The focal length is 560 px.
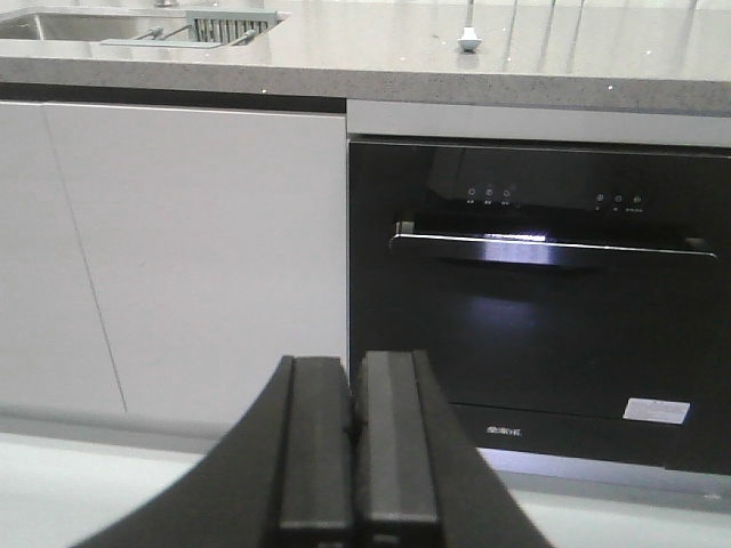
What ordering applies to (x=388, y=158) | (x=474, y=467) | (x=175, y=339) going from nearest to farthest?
(x=474, y=467), (x=388, y=158), (x=175, y=339)

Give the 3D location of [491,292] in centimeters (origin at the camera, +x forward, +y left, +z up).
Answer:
(88.0, -21.5, -6.6)

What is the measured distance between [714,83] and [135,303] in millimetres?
927

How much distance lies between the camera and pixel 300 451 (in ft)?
0.283

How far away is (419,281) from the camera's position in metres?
0.887

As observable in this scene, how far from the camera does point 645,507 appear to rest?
1.092 m

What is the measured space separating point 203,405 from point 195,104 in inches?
23.12

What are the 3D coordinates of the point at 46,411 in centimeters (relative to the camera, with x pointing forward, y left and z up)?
(118.0, 63.8, -33.4)

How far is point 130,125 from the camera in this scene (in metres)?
0.833

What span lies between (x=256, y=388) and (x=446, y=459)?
1021mm

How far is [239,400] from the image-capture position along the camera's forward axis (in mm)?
1075

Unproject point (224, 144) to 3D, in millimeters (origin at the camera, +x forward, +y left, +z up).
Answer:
(826, 189, 156)

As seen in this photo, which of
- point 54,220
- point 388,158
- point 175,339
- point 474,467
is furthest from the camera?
point 175,339

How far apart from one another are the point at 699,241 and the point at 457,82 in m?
0.408

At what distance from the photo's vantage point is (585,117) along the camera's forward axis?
743 mm

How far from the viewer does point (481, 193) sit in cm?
80.8

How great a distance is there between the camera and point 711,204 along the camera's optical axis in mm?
774

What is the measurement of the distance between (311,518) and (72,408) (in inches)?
49.52

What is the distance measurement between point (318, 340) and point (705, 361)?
62.3 centimetres

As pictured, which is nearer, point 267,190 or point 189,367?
point 267,190

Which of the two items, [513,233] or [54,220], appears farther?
[54,220]

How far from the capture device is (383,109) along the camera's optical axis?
0.774 m

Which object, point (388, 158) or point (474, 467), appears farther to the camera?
point (388, 158)
